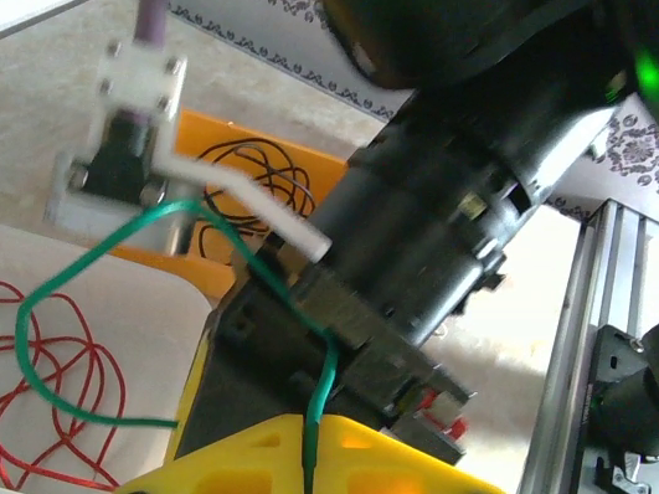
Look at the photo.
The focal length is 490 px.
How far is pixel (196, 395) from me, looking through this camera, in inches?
5.2 in
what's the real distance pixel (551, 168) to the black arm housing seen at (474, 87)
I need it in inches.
1.4 in
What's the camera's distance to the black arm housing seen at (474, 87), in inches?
5.7 in
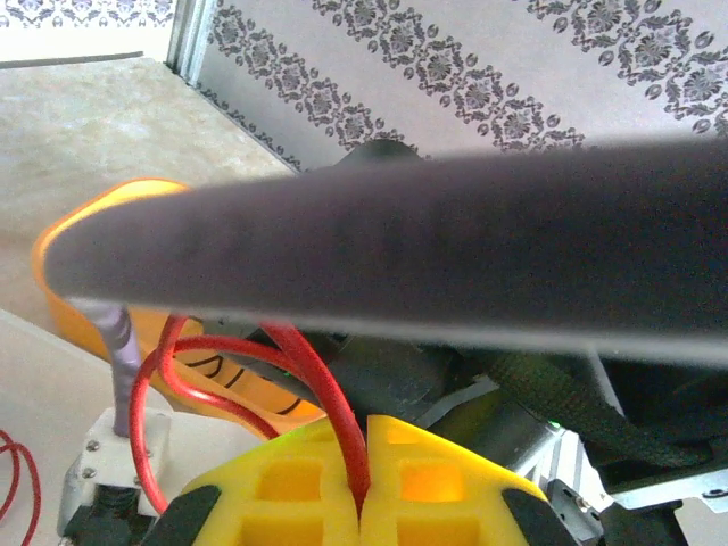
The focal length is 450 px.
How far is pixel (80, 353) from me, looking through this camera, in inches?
10.6 in
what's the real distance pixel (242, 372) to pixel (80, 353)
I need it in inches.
5.4 in
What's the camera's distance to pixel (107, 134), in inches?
19.6 in
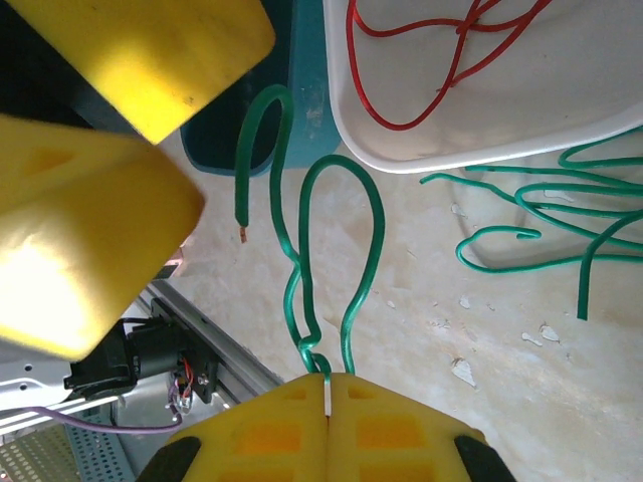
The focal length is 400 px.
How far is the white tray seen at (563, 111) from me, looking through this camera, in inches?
7.3 in
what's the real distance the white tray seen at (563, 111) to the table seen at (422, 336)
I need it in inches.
5.9 in
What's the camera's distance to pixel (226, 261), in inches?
17.3 in
